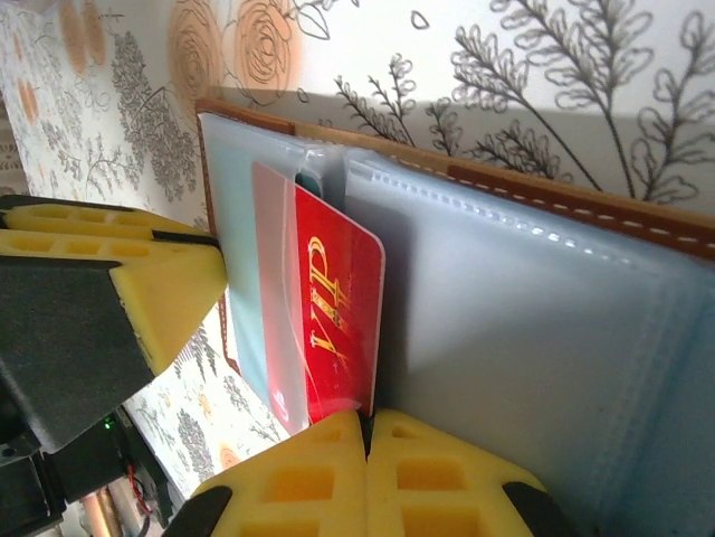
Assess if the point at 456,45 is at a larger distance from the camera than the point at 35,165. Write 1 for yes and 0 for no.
0
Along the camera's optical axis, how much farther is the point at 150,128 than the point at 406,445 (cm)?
approx. 10.9cm
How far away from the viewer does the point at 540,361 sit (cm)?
approx. 6.2cm
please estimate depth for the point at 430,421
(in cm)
approx. 8.3cm
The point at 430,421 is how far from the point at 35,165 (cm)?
approx. 52.2cm
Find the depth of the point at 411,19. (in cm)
approx. 7.8cm
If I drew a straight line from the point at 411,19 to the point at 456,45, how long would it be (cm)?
approx. 1.1cm
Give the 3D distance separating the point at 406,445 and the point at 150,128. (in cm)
approx. 17.1cm
